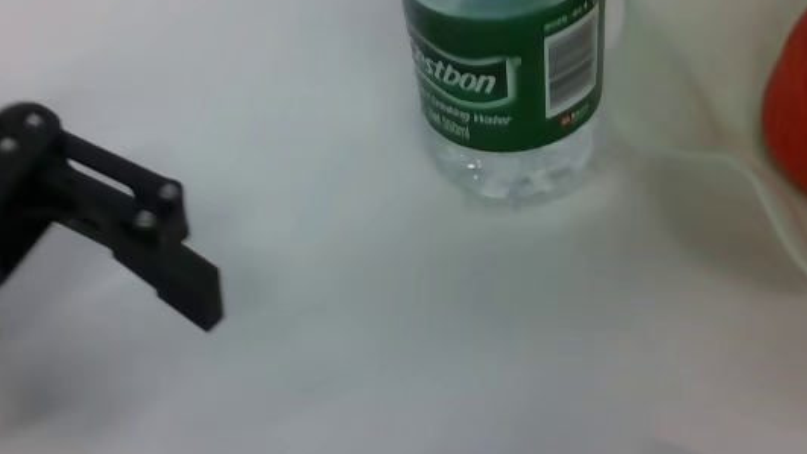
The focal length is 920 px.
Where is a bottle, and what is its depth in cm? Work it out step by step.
Location: (508, 37)
Opposite edges: (408, 31), (604, 31)
Size in pixels = 604 − 408 = 196 px
Physical size ≈ 5.6 cm
Depth = focal length × physical size / size in pixels = 920 × 5.6 / 196 = 26.3 cm
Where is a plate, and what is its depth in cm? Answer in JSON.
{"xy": [705, 52], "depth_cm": 31.2}
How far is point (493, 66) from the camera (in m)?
0.258
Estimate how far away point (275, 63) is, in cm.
37.8
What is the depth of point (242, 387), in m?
0.280
